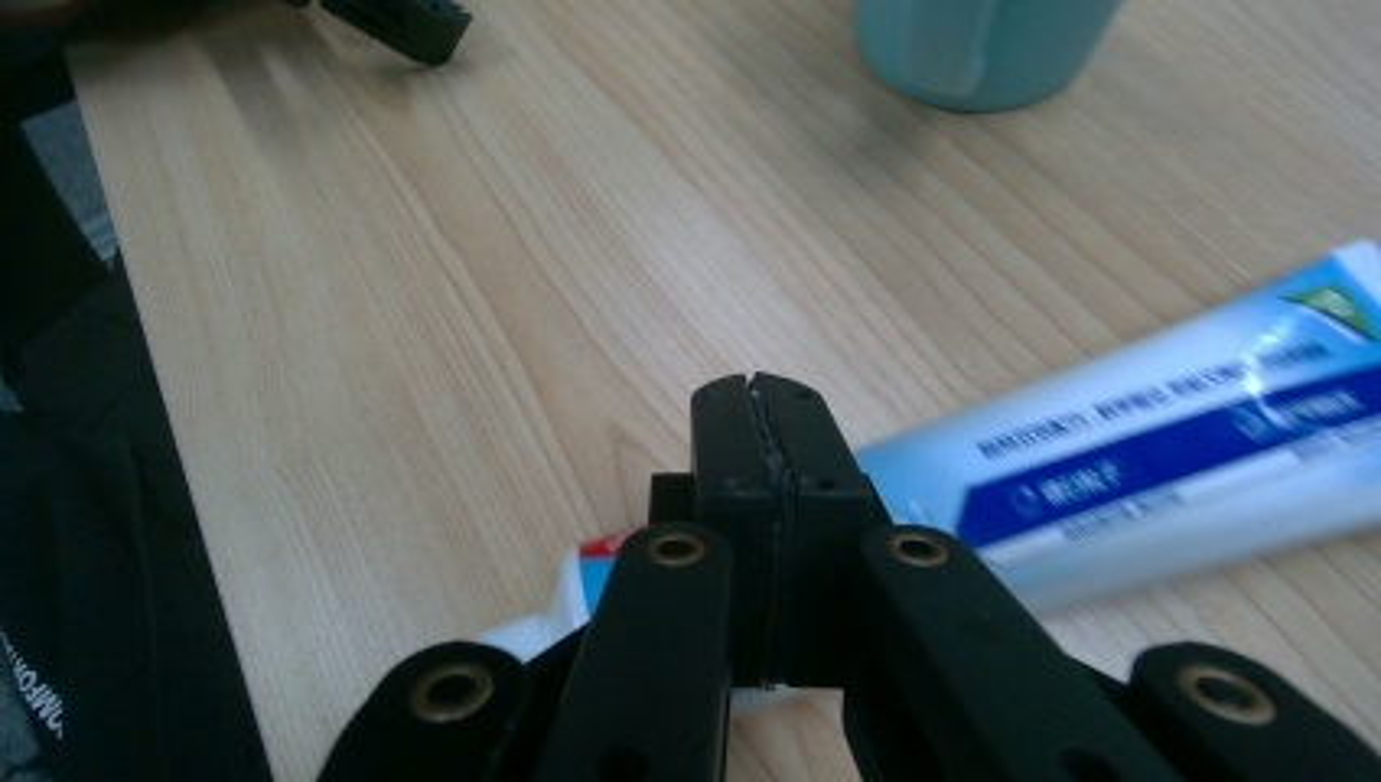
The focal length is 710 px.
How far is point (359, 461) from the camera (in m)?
0.180
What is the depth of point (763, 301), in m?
0.183
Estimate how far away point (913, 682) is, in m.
0.059
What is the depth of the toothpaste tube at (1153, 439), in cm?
13.0
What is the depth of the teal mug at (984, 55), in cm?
18.7
